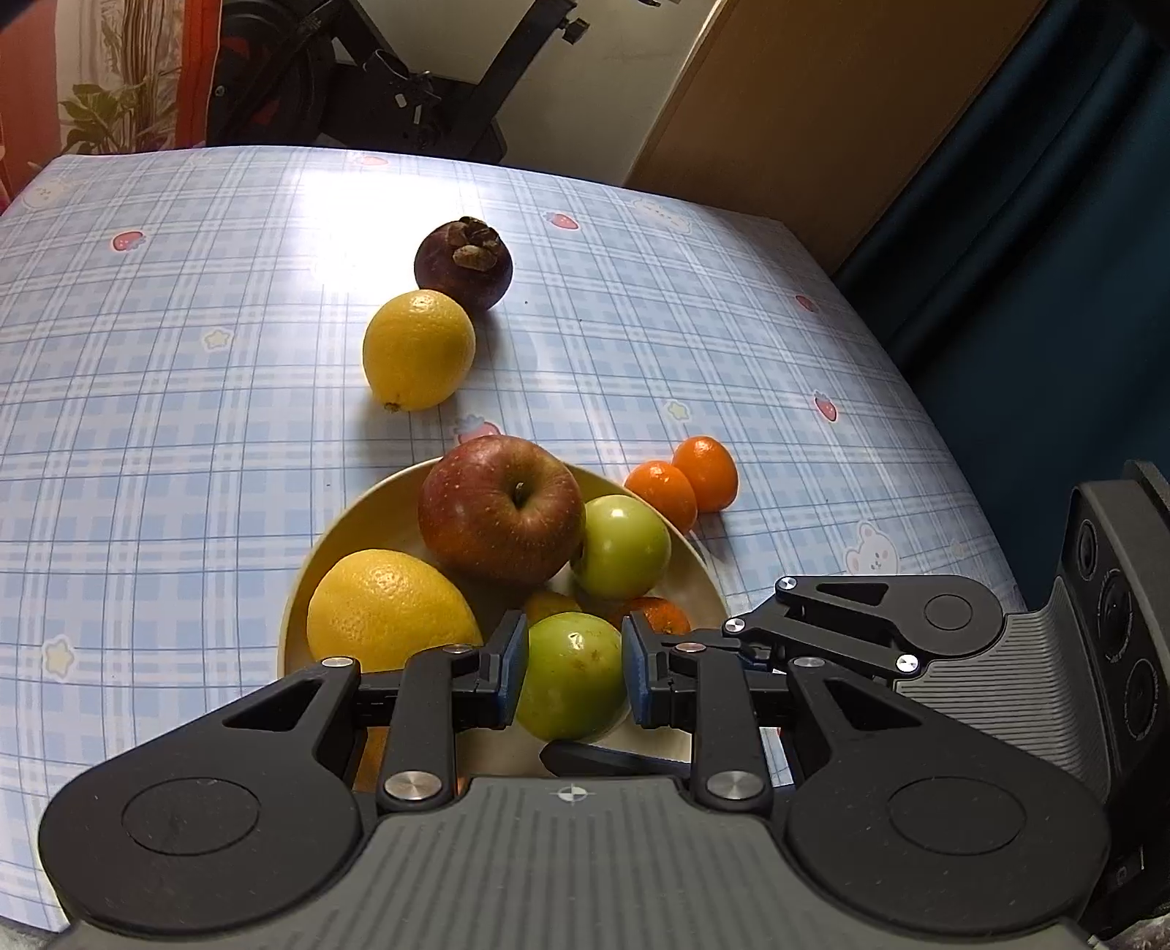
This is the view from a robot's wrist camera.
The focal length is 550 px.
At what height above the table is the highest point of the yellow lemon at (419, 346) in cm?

5.4 cm

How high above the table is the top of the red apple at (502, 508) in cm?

6.3 cm

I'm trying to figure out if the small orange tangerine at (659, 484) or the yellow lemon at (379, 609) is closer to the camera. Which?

the yellow lemon

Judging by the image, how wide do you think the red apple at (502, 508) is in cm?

6.4 cm

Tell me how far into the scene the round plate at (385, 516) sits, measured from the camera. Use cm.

22.1 cm

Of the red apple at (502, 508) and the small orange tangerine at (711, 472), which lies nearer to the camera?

the red apple

